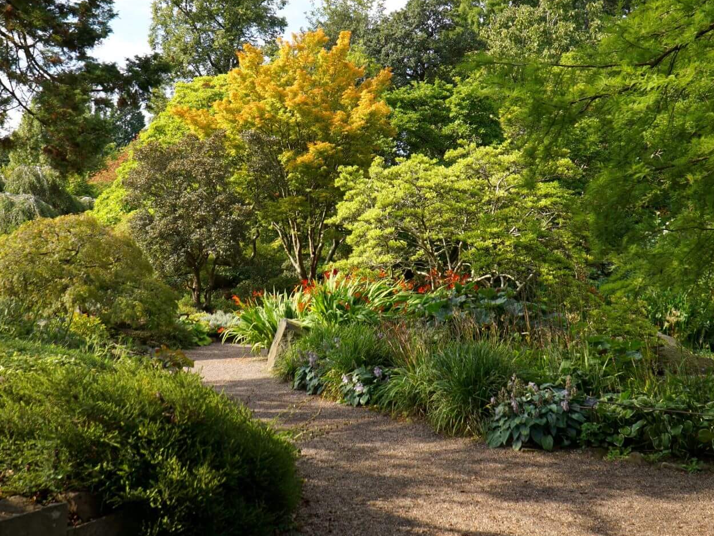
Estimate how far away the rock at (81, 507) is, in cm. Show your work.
Edge pixels: (63, 500), (100, 500)
True span ≈ 16.2 cm
Span in pixels = 100 - 63 = 37 px
Focal length ≈ 720 px
Distance = focal length × true span / span in pixels = 720 × 16.2 / 37 = 315.2 cm
